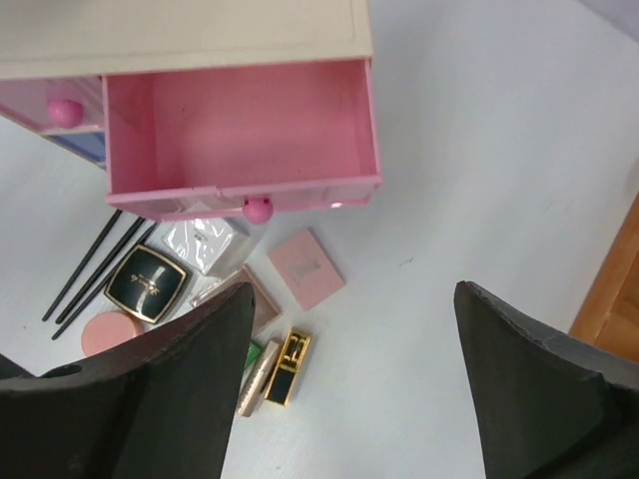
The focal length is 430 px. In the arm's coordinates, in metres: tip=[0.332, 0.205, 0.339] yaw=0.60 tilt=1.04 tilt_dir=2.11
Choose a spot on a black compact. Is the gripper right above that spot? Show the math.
Black compact: pixel (149, 278)
Spot straight below the gripper: (325, 300)
Error right in the image ≈ -0.178 m
Error up in the image ≈ 0.021 m
Image right, in the arm's axes = (cos(yaw), sin(yaw)) = (cos(0.60), sin(0.60)) = (0.825, 0.565)
Image up, in the arm's axes = (-sin(yaw), cos(yaw)) = (-0.565, 0.825)
Move = error right × image right + error up × image up = -0.178 × (0.825, 0.565) + 0.021 × (-0.565, 0.825) = (-0.159, -0.083) m
New position = tip + move = (0.332, 0.205) + (-0.159, -0.083) = (0.173, 0.122) m
Length of the move = √((-0.159)² + (-0.083)²) = 0.179 m
Lined up (within 0.02 m)? 0.179 ≥ 0.02, so no
